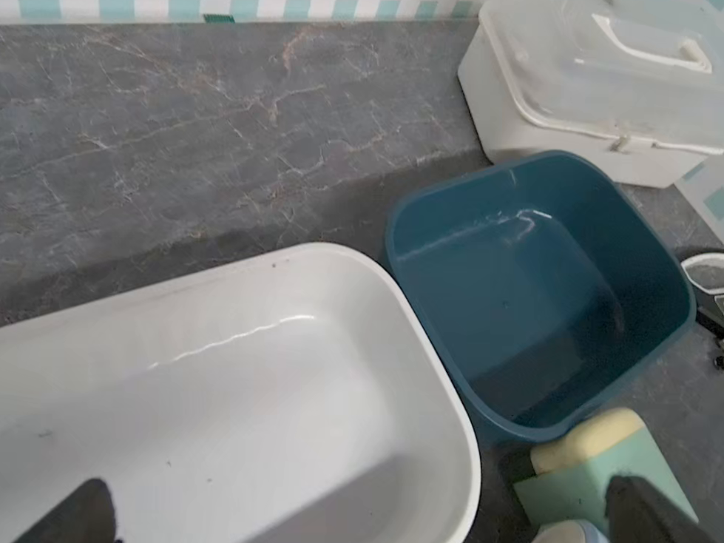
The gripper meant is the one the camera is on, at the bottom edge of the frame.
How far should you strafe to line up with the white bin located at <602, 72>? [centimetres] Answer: About 20.4cm to the right, I think.
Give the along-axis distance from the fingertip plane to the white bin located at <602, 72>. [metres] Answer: That'd be 0.358m.
